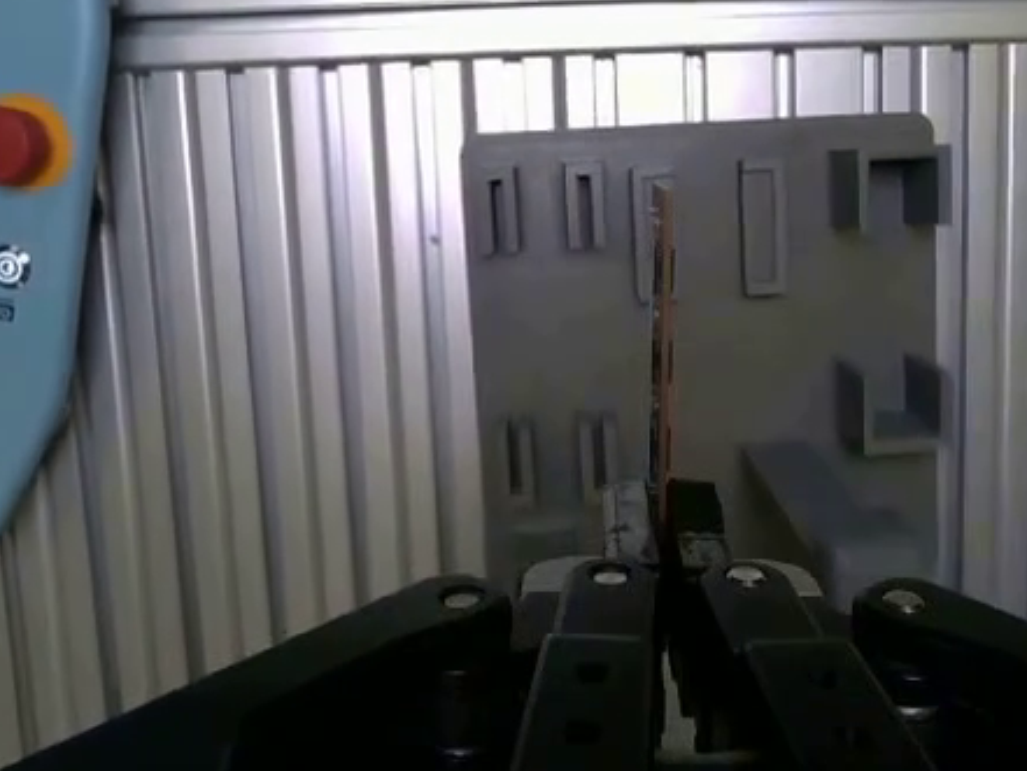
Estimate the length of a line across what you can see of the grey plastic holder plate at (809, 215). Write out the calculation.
Real size ~ 20.4 cm
Edges: (477, 374), (932, 351)
Size in pixels = sqrt((932 - 477)**2 + (374 - 351)**2) = 456 px
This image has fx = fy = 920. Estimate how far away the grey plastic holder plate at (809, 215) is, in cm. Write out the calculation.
Distance = focal length * real size / size in pixels = 920 * 20.4 / 456 = 41.2 cm
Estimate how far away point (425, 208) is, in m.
0.41
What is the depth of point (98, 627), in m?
0.42
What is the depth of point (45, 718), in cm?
42.3
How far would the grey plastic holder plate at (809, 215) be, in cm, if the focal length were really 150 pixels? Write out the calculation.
Distance = focal length * real size / size in pixels = 150 * 20.4 / 456 = 6.7 cm
